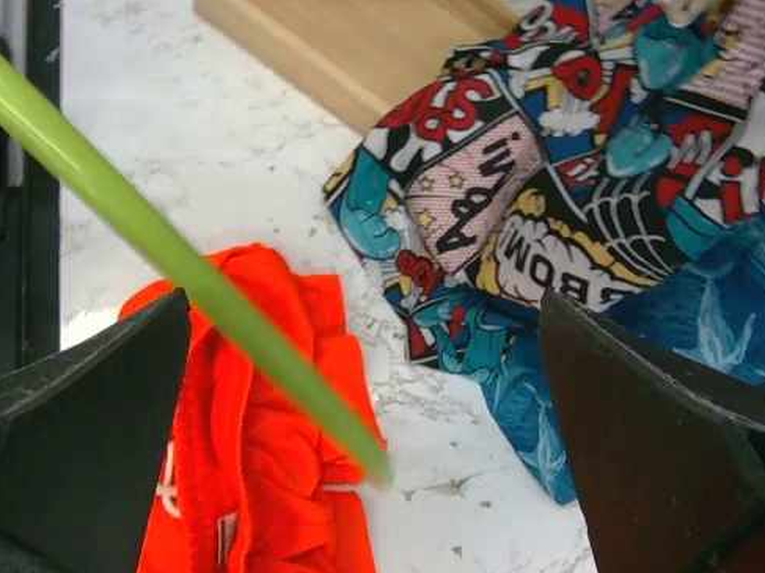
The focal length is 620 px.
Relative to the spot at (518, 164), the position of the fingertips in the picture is lower.
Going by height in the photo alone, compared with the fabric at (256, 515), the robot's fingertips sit higher.
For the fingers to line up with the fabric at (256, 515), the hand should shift 8.0 cm left.
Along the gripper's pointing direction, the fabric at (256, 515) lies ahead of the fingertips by 4.6 cm.
